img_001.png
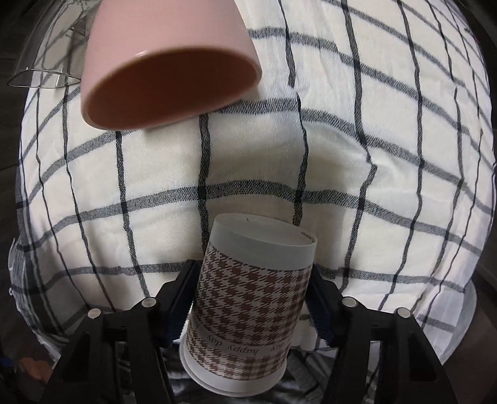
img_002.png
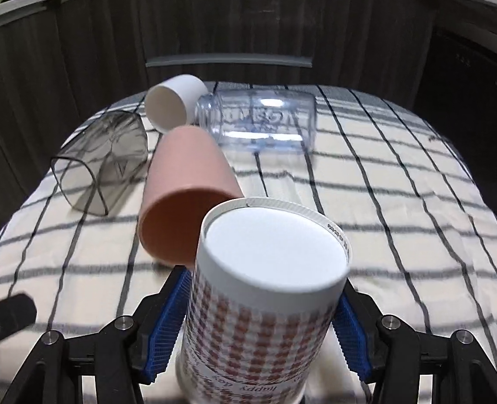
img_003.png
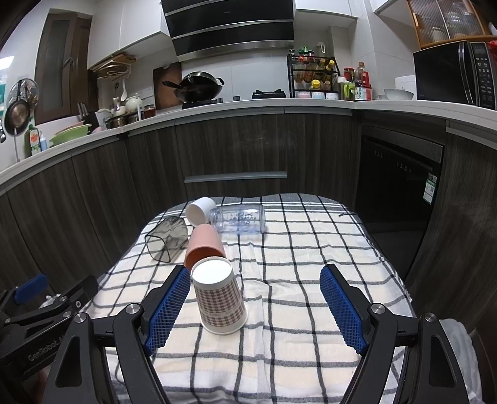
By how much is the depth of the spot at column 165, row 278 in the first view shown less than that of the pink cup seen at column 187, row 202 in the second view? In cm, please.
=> 2.5 cm.
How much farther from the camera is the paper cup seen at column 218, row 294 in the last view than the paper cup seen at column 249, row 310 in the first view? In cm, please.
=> 14.2 cm.
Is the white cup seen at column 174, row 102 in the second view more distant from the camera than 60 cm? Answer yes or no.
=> No.
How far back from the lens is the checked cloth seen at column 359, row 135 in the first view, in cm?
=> About 10.3 cm.
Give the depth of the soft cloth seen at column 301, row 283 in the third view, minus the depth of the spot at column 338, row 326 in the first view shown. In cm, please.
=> 25.0 cm.
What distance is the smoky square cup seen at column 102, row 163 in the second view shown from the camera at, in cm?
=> About 20.0 cm.
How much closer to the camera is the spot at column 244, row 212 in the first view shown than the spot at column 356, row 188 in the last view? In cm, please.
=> 92.6 cm.
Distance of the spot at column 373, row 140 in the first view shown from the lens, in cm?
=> About 10.3 cm.
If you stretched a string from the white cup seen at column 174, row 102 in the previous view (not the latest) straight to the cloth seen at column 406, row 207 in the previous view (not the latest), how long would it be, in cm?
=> About 27.6 cm.
